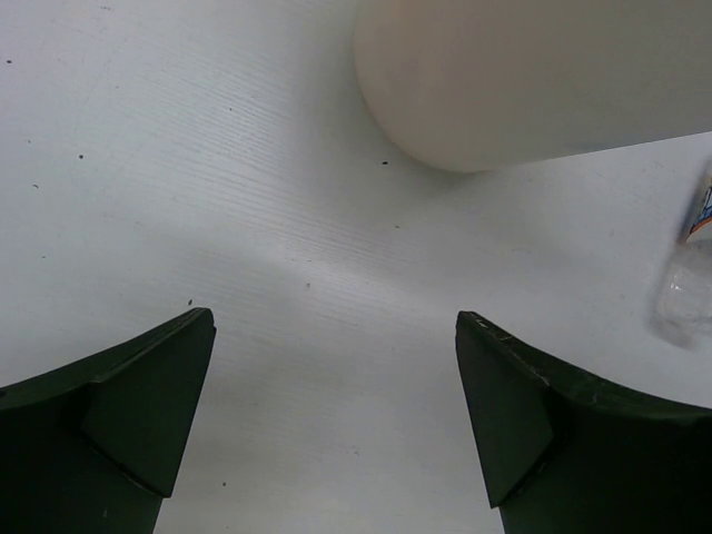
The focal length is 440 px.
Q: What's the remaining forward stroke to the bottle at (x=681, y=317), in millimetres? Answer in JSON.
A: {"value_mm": 134}
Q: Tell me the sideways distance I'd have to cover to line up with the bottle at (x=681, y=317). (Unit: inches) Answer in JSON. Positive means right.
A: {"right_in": 12.0}
